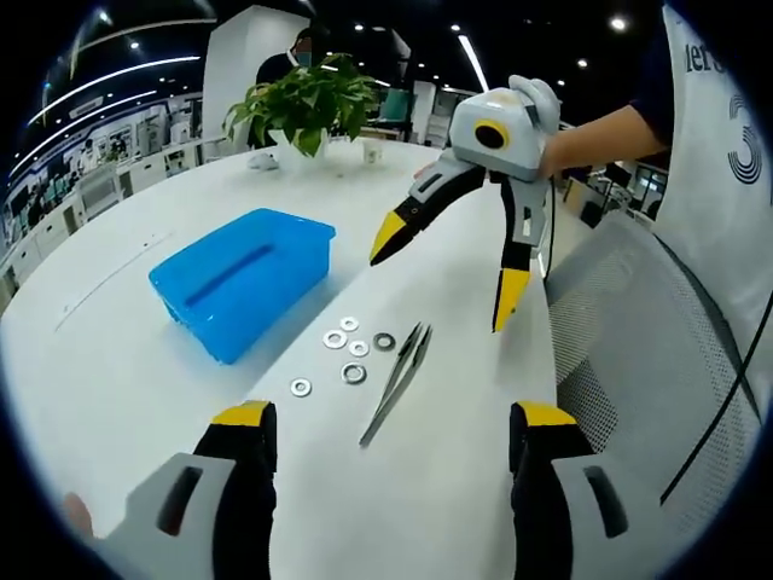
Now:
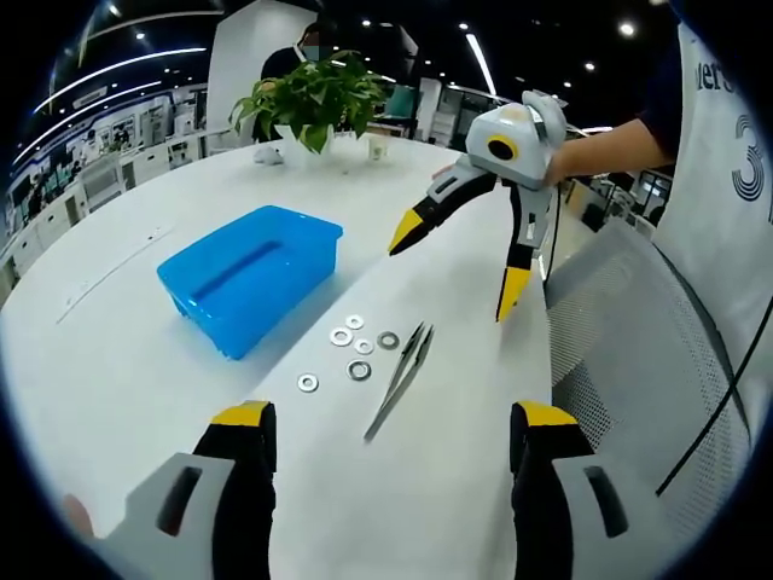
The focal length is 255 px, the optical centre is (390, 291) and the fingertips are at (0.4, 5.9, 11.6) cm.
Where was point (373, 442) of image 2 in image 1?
[370, 447]
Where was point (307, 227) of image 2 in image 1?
[299, 229]
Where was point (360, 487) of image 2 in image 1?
[357, 494]
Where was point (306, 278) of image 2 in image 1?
[298, 281]
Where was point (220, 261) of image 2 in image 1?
[212, 266]
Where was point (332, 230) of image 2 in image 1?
[325, 231]
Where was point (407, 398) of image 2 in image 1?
[404, 401]
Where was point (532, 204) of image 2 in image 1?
[526, 198]
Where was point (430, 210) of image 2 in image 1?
[414, 212]
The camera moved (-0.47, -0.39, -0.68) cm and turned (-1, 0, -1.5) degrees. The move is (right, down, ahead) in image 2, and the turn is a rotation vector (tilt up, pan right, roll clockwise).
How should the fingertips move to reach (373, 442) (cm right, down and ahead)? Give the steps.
In image 1: (370, 447)
Lens distortion: too large to triangulate
Depth by eye: about 14.8 cm
Right of the camera: about -1.1 cm
Down from the camera: about 10.1 cm
Offset = (right, down, depth) - fingertips = (-1.1, 10.1, 14.8) - (0.4, 5.9, 11.6) = (-1.5, 4.2, 3.2) cm
Would the fingertips close on that exact spot? no
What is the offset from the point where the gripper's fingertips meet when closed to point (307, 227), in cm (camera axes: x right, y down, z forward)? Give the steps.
In image 1: (299, 229)
Lens distortion: small
With the camera's turn undone = (299, 229) rotated by (1, 0, 1.5) degrees = (300, 222)
Disparity in x = 300 - 307 = -7 px, too small to triangulate
Depth by eye: about 27.0 cm
Right of the camera: about -9.4 cm
Down from the camera: about -7.2 cm
Offset = (right, down, depth) - fingertips = (-9.4, -7.2, 27.0) - (0.4, 5.9, 11.6) = (-9.8, -13.1, 15.4) cm
Would the fingertips close on that exact spot? no
